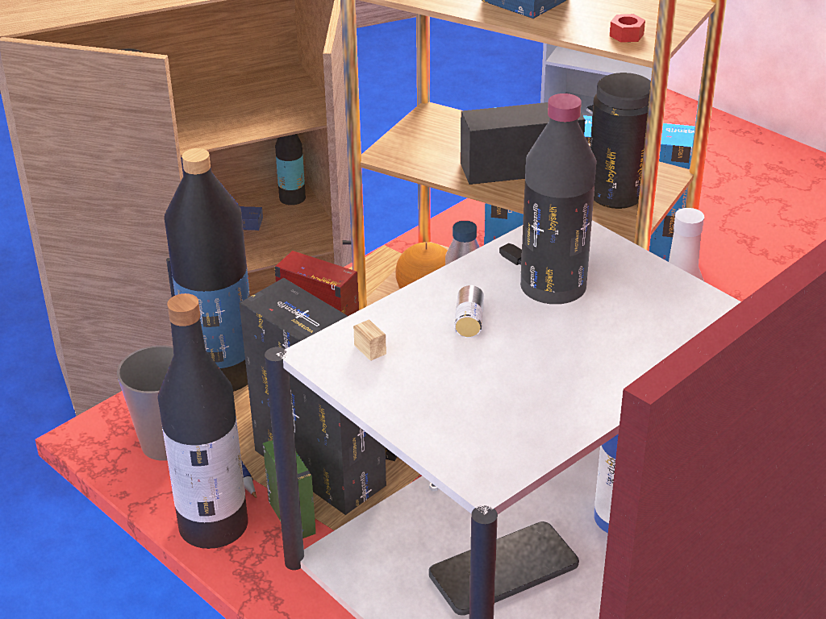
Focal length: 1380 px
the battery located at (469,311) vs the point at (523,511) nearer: the battery located at (469,311)
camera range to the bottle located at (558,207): 1.29 m
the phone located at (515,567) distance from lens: 1.43 m
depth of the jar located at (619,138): 1.53 m
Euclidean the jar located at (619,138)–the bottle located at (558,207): 0.28 m
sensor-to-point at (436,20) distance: 4.62 m
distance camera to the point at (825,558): 1.18 m
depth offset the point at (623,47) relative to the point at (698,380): 0.61 m
